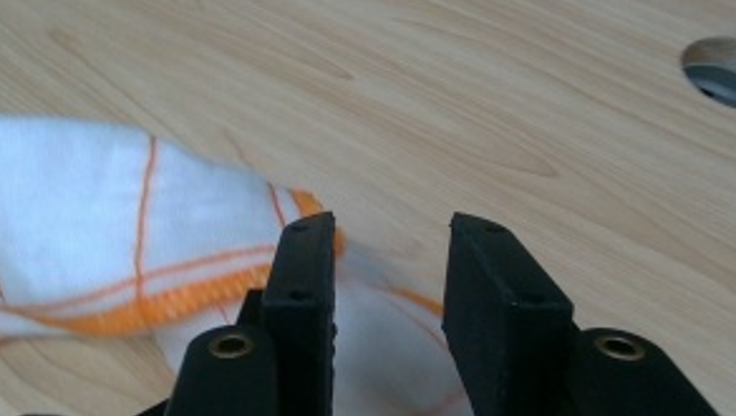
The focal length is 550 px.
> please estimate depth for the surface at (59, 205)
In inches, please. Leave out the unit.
6.3
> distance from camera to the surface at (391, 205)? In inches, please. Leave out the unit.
8.3
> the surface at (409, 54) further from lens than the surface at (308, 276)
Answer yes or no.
Yes.
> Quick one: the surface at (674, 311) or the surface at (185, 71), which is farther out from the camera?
surface at (185, 71)
